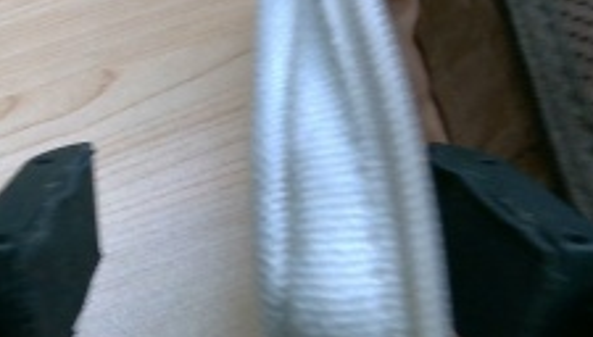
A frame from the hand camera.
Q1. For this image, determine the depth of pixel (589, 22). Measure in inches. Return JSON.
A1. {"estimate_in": 5.6}

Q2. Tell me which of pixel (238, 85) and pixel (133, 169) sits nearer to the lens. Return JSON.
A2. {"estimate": "pixel (133, 169)"}

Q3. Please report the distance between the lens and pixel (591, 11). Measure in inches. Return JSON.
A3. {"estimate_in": 5.7}

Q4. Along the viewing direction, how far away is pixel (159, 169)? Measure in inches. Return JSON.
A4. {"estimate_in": 6.8}

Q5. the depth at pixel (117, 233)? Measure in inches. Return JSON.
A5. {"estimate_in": 6.2}

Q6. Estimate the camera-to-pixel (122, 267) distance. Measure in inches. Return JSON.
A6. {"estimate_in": 6.0}

